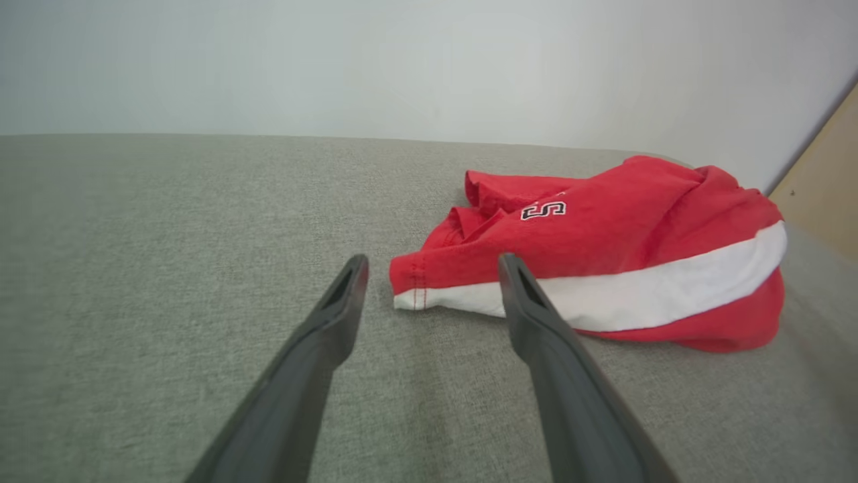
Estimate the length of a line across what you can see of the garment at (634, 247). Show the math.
Physical size ≈ 20.6 cm
Edges: (441, 223), (778, 266)
Size in the image = √((778 − 441)² + (266 − 223)²) = 340 px
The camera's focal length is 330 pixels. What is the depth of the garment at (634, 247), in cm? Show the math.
Distance from the camera = focal length × physical size / size in the image = 330 × 20.6 / 340 = 20.0 cm
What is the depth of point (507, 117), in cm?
60.5
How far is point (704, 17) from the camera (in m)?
0.610
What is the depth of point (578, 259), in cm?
17.9
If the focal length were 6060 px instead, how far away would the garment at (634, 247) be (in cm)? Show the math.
Distance from the camera = focal length × physical size / size in the image = 6060 × 20.6 / 340 = 367.2 cm
